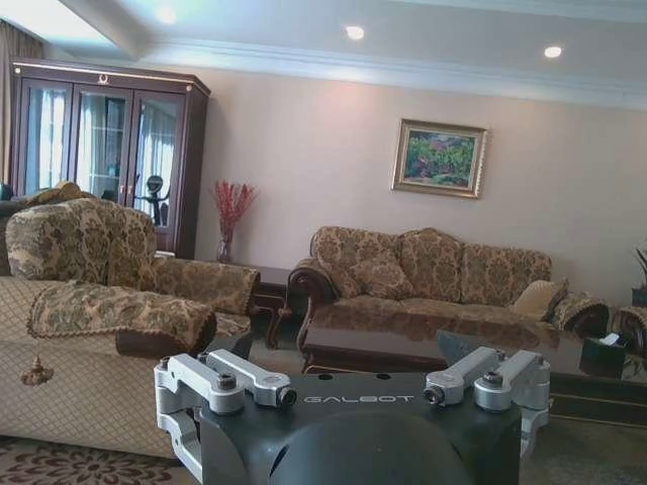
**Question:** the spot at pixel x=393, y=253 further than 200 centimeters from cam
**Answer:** yes

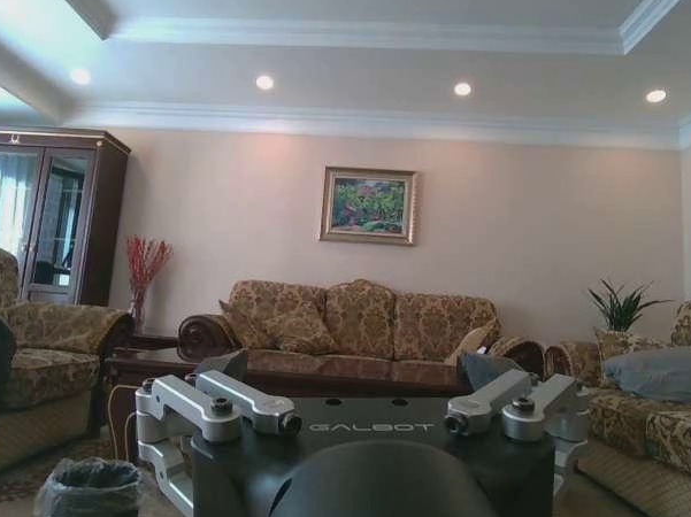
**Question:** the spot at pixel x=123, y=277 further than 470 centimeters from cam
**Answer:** no

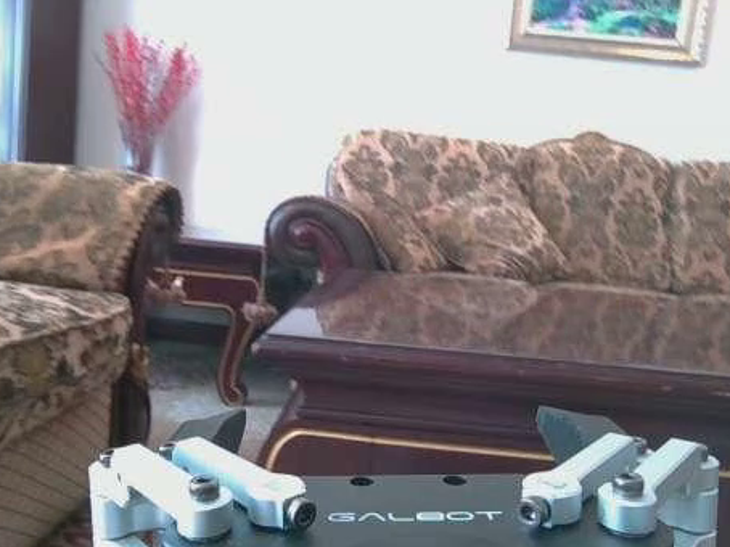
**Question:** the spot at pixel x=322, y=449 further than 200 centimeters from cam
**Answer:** no

